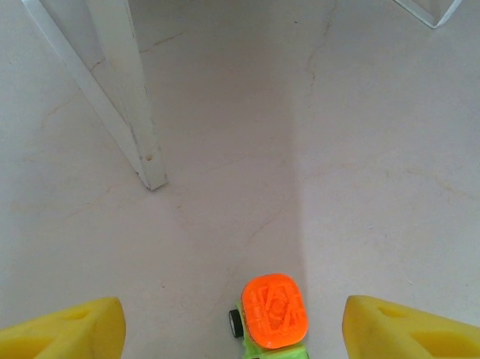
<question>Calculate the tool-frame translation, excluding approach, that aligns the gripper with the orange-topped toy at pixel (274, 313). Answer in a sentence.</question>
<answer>It's 0.7 in right and 1.3 in down.</answer>
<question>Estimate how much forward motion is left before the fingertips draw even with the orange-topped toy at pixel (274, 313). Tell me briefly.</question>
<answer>About 1.2 in, forward only.</answer>
